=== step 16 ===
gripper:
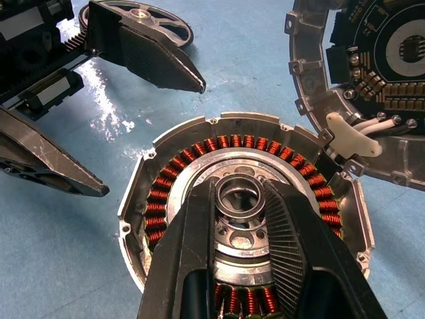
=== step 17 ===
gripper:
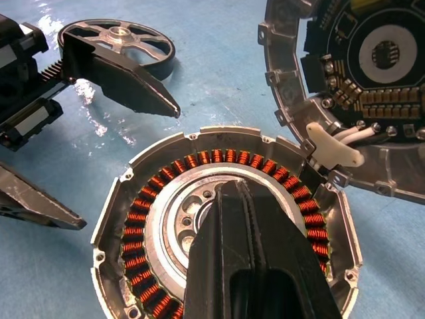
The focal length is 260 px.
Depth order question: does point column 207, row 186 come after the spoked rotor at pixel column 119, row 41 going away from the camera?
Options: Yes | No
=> No
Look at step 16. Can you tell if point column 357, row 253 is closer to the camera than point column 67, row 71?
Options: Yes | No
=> Yes
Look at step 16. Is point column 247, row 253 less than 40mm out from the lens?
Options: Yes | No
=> No
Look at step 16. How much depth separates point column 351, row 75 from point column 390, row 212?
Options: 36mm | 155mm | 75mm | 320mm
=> 36mm
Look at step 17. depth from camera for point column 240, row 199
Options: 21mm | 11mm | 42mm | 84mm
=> 84mm
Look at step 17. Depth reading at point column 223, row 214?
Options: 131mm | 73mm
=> 73mm
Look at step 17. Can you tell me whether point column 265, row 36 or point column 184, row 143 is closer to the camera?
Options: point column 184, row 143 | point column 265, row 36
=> point column 265, row 36
